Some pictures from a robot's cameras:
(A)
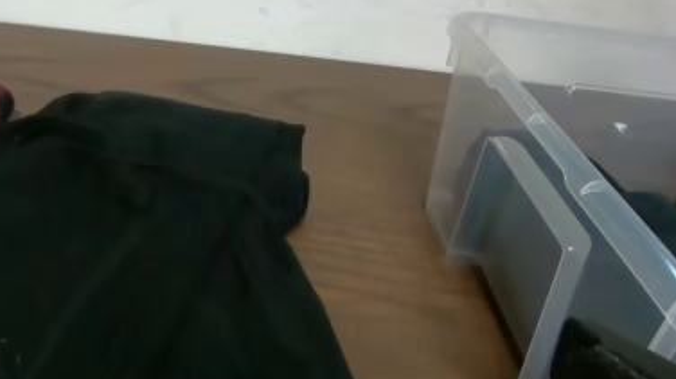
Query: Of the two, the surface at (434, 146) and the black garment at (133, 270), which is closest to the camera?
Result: black garment at (133, 270)
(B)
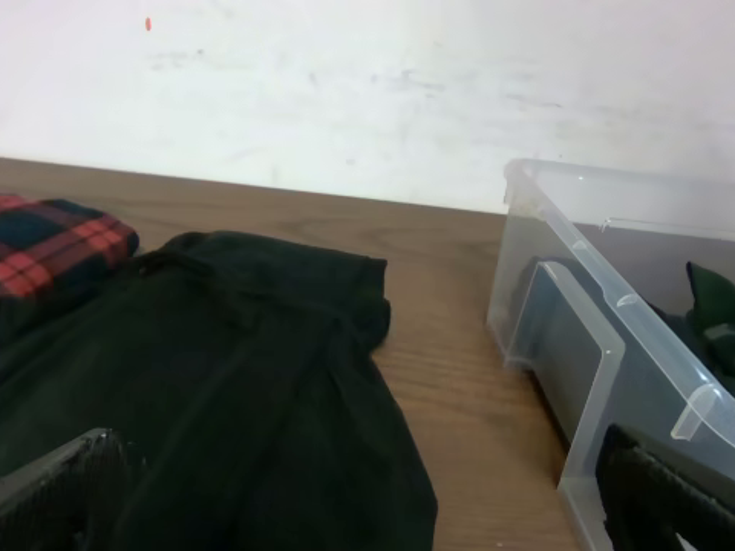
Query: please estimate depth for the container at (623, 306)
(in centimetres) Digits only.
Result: 22.6
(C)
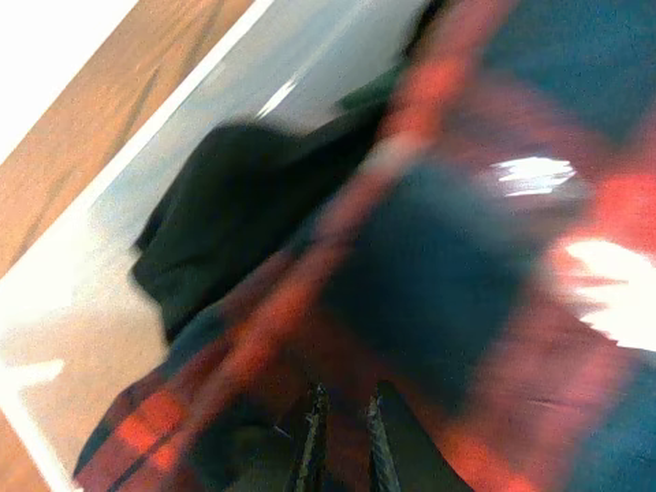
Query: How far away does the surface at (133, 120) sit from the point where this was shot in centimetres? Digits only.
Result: 34.8
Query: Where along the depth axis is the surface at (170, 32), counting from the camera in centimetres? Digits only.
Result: 35.0
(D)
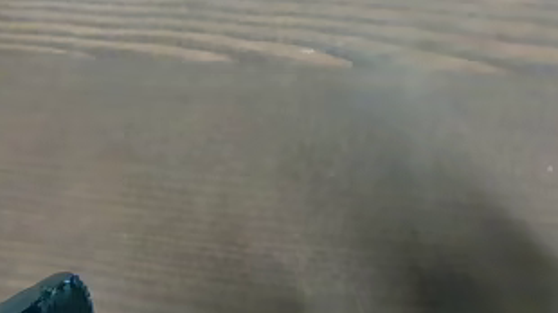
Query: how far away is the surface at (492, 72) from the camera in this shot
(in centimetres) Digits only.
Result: 27.0
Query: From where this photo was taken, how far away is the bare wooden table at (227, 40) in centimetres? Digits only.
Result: 31.2
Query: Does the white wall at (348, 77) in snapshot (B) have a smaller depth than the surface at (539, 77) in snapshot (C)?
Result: no
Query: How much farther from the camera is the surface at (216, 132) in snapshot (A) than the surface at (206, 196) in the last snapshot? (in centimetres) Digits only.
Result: 10.0
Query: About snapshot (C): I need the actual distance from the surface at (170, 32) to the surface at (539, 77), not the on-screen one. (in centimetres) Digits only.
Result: 32.2
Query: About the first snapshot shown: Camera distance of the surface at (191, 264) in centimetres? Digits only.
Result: 25.9
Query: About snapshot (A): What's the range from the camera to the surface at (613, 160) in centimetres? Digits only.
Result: 43.7
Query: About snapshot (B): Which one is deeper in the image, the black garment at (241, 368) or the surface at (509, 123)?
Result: surface at (509, 123)
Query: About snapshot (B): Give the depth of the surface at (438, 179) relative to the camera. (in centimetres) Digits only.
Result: 59.4
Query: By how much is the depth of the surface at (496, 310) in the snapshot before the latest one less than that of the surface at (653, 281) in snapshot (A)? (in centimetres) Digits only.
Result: 8.7
